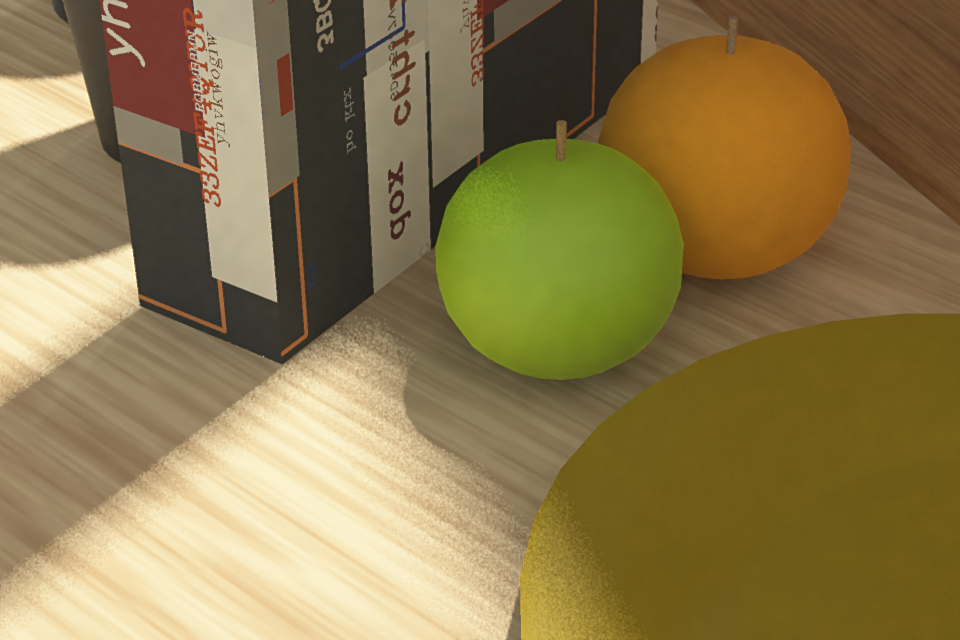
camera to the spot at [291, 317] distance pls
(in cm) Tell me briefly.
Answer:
About 50.3 cm.
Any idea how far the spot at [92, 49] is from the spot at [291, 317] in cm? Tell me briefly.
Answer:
approx 12.4 cm
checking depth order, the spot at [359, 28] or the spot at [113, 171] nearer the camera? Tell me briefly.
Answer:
Closer: the spot at [359, 28]
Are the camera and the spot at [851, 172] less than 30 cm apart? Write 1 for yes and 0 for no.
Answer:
0
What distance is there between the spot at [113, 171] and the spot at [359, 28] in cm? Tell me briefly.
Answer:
Approximately 13.6 cm.
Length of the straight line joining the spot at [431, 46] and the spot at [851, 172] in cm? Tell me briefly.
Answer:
approx 14.7 cm
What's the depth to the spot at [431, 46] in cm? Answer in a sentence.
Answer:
The depth is 51.9 cm.
